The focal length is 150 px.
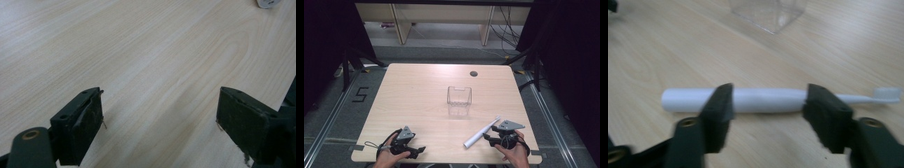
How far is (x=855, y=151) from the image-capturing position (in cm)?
6.5

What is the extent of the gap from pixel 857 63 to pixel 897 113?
0.066 meters

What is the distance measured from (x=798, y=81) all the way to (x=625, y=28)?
0.977 feet

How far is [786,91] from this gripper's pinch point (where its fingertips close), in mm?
42

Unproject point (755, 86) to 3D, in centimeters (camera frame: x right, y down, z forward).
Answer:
(0.0, 0.3, 17.6)

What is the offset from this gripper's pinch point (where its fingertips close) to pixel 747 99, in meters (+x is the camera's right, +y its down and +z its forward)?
(-0.016, 0.008, 0.034)

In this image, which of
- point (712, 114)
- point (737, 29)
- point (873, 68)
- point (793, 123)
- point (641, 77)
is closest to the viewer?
point (712, 114)

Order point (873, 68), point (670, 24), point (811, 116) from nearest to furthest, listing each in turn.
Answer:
point (811, 116), point (873, 68), point (670, 24)

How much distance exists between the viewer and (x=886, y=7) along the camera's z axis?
0.758 feet

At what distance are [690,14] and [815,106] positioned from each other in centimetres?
26.6

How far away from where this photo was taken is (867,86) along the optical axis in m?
0.165

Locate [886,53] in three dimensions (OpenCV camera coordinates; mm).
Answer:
(161, -37, 186)

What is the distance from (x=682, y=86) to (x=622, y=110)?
70 mm

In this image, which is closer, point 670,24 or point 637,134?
point 637,134

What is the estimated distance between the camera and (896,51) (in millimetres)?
187

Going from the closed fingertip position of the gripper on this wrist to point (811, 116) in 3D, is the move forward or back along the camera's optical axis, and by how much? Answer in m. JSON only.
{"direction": "back", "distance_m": 0.025}

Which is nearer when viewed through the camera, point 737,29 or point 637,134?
point 637,134

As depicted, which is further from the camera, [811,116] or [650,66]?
[650,66]

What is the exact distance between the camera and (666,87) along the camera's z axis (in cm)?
18.5

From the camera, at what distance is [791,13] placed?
0.217 meters

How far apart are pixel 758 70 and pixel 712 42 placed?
8.6cm

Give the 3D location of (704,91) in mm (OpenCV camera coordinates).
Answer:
(-52, 8, 154)

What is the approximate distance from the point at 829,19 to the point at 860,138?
0.703 ft

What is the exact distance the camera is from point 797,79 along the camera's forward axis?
176mm

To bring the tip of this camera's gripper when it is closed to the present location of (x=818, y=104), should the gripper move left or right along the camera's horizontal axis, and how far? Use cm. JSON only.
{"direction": "right", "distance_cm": 2.4}

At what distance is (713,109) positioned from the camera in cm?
6.9

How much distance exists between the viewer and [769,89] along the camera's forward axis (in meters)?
0.150
